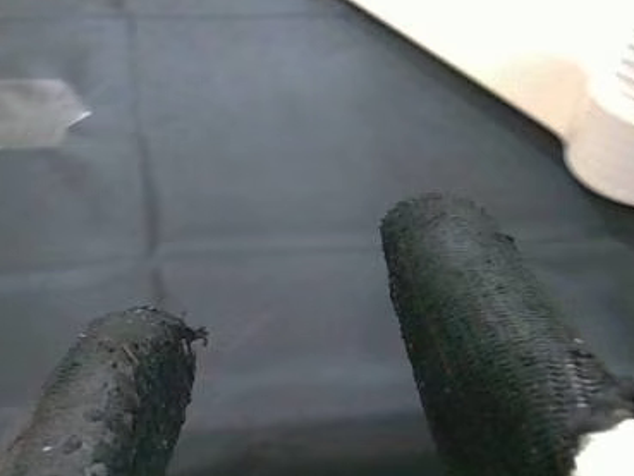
**Question:** Distance of the spot at pixel column 445, row 447 from the lens, in cm? Format: JSON
**Answer:** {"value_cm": 7.9}

**Question:** Distance of the spot at pixel column 258, row 28 from the lens, in cm? Format: JSON
**Answer:** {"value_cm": 37.1}

**Question:** Distance of the spot at pixel column 55, row 260 from the lens, in cm? Format: JSON
**Answer:** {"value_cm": 23.2}

**Question:** Distance of the spot at pixel column 167, row 30 from the lens, in cm? Format: JSON
**Answer:** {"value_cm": 36.0}

